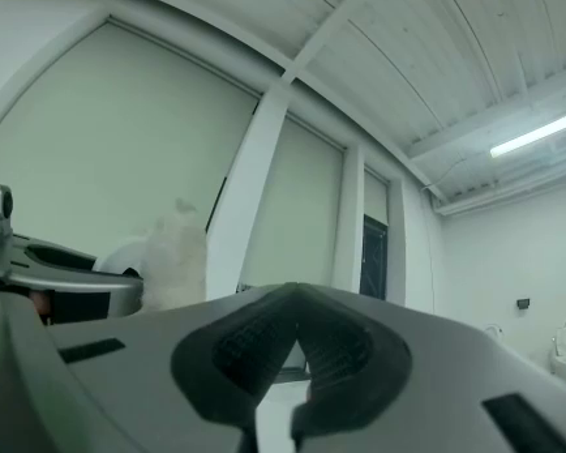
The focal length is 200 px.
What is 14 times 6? 14 times 6 is 84.
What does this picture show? A tilted wide-angle view from a gripper's camera shows a pale room with tall covered windows and a white beamed ceiling.
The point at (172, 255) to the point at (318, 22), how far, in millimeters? 1771
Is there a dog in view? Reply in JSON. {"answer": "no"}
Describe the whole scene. The camera looks upward at an angle in a bright, mostly white room, with the gripper's grey body and dark jaws filling the bottom of the view. Tall panels that look like windows with blinds drawn line the wall, and a lit tube light hangs from the ceiling at the right. On the left, a metallic and black device sits beside a blurry whitish shape.
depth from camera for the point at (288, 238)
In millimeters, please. 1404
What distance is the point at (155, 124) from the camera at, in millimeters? 1025
